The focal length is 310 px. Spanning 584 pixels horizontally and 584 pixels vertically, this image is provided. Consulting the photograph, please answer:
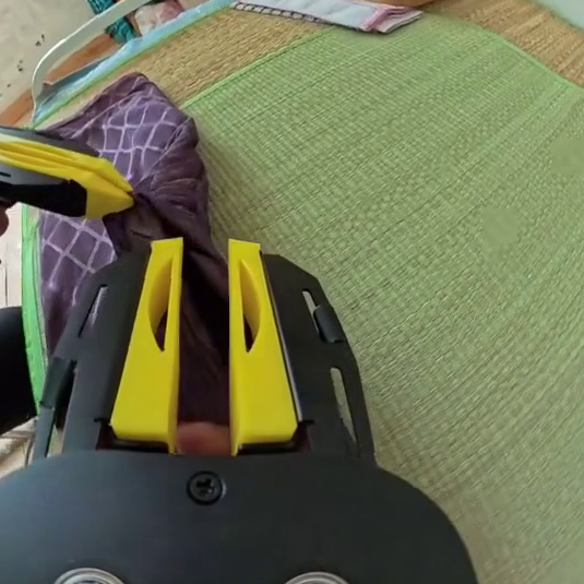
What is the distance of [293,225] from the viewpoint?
0.325m

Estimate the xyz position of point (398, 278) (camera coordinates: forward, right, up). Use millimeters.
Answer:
(291, 102, 10)

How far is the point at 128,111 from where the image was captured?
382 mm

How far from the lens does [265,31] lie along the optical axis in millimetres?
478

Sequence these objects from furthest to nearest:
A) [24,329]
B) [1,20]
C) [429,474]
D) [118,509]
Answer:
[1,20] > [24,329] > [429,474] > [118,509]

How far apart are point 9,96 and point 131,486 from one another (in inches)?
149.08

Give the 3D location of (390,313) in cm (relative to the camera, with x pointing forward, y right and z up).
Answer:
(28.2, 9.0, -2.1)

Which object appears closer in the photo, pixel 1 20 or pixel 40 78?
pixel 40 78

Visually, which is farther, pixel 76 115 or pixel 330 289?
pixel 76 115

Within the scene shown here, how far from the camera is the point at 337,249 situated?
1.013 feet

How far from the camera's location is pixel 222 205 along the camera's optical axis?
34.6 cm

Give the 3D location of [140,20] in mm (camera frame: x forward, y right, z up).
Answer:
(1460, -971, 1958)

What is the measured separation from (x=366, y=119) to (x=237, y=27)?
420 millimetres

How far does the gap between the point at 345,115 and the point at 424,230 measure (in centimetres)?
18.9

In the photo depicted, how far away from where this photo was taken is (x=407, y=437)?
0.246m

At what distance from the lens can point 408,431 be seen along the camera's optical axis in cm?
24.7

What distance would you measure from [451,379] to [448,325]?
4.7cm

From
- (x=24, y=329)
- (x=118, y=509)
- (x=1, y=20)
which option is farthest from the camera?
(x=1, y=20)

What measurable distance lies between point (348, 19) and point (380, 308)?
20.09 inches

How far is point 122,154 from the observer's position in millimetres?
357

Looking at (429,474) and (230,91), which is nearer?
(429,474)

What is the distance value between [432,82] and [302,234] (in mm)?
311

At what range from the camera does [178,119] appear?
33.8 centimetres
